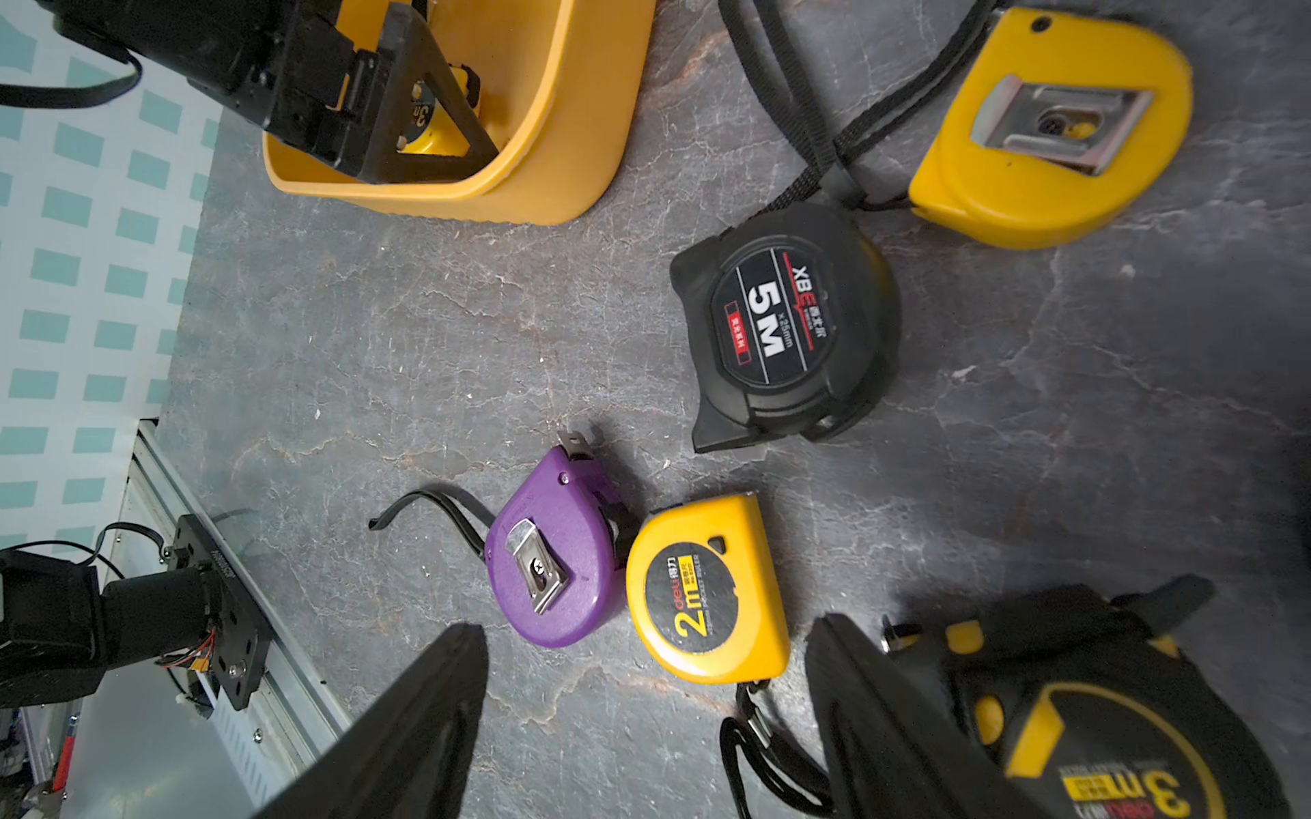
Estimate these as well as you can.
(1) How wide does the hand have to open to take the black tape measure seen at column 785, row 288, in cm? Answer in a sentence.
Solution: The real width of the black tape measure seen at column 785, row 288 is roughly 6.3 cm.
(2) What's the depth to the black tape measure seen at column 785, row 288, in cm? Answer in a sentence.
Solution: The distance from the camera to the black tape measure seen at column 785, row 288 is 14.0 cm.
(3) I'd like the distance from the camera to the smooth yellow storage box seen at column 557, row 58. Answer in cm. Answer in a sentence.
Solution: The smooth yellow storage box seen at column 557, row 58 has a depth from the camera of 16.8 cm.
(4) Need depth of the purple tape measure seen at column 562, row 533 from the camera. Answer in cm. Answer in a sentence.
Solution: From the lens, the purple tape measure seen at column 562, row 533 is about 19.3 cm away.
